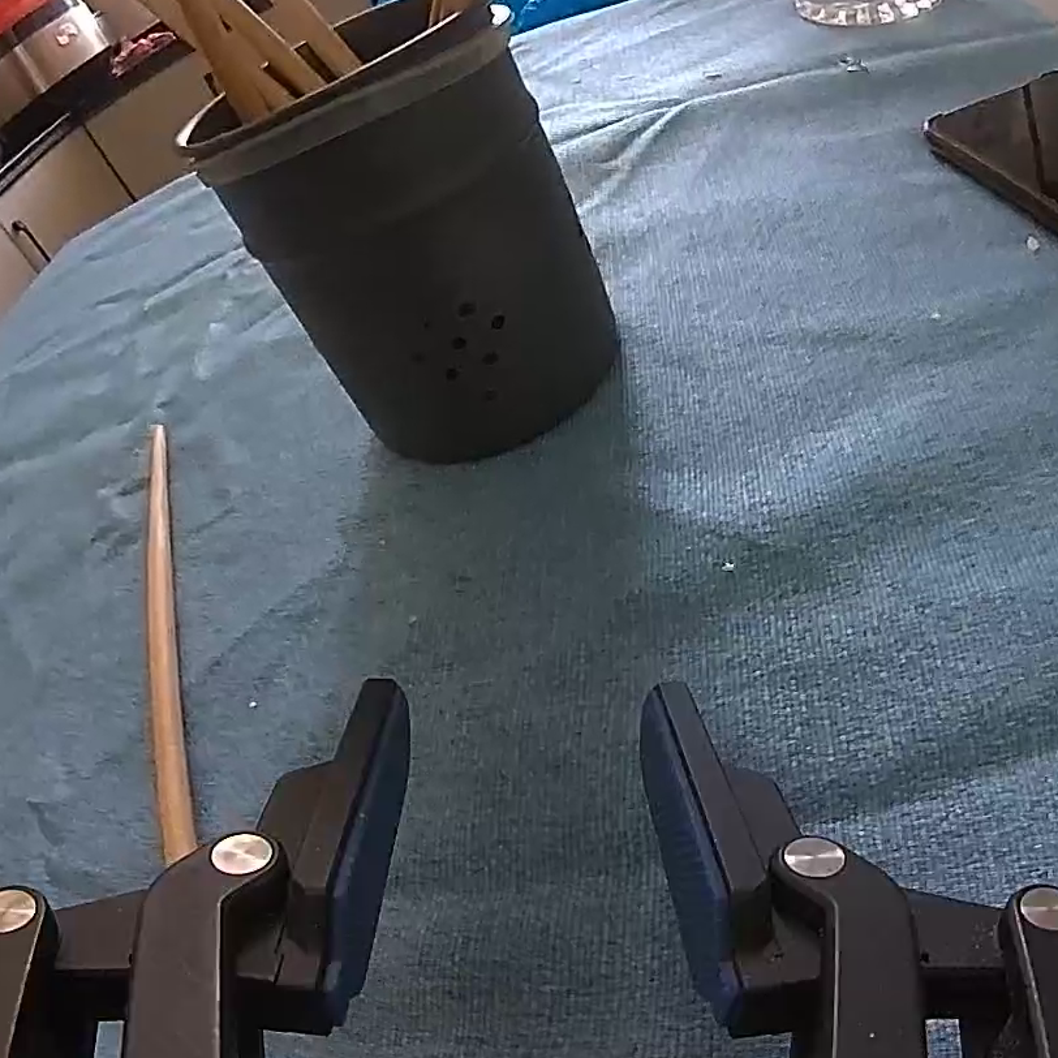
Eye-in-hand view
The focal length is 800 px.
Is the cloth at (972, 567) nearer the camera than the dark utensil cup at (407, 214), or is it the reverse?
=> the cloth
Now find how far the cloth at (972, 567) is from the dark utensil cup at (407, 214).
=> 13 cm
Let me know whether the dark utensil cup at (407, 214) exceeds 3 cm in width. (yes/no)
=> yes
